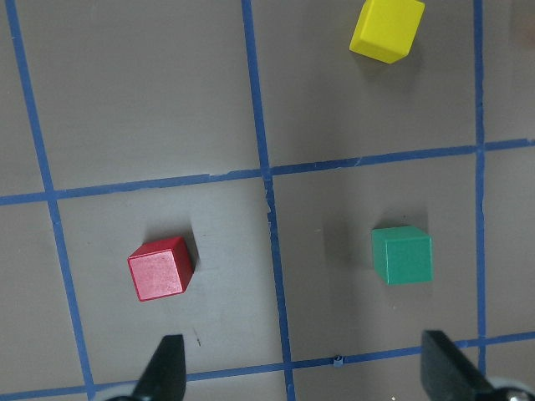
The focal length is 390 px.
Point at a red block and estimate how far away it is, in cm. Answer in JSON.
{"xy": [160, 265], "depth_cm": 39.2}
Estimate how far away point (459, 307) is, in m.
0.467
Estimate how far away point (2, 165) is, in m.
0.421
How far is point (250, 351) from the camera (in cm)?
46.9
